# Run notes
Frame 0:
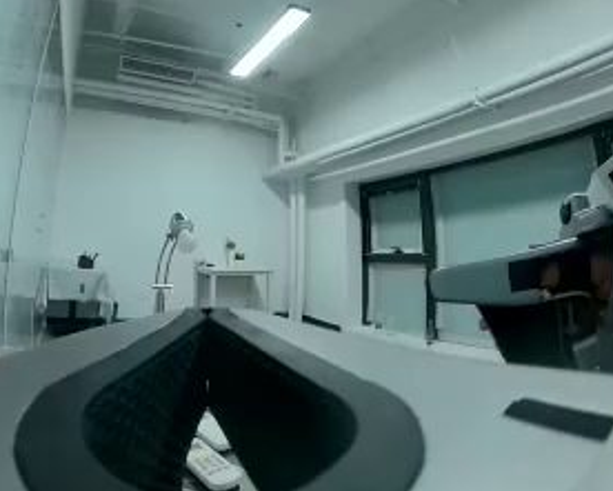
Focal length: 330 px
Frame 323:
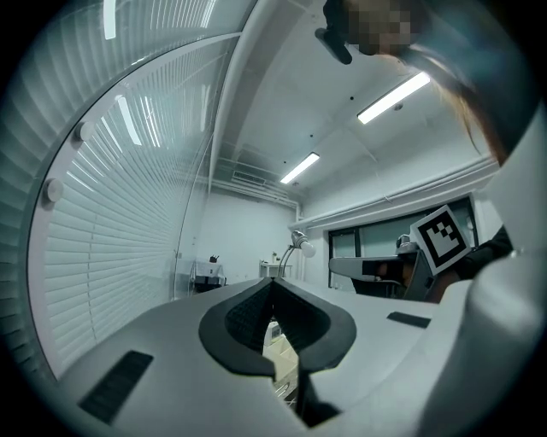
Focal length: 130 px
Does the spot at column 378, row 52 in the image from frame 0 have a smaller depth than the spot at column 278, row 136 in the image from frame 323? No
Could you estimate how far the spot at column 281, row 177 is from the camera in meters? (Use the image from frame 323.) 3.92 m
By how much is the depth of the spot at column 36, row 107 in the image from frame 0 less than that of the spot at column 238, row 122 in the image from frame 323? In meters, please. 0.94 m
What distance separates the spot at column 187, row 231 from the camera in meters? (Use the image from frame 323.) 1.31 m
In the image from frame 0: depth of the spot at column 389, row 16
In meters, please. 3.08 m
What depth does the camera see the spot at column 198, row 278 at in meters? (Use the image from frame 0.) 4.20 m
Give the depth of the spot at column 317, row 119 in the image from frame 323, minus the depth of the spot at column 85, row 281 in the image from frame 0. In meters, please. -0.86 m
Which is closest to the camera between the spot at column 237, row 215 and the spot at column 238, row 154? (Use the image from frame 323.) The spot at column 238, row 154
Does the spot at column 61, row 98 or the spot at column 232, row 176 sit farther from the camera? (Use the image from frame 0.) The spot at column 232, row 176
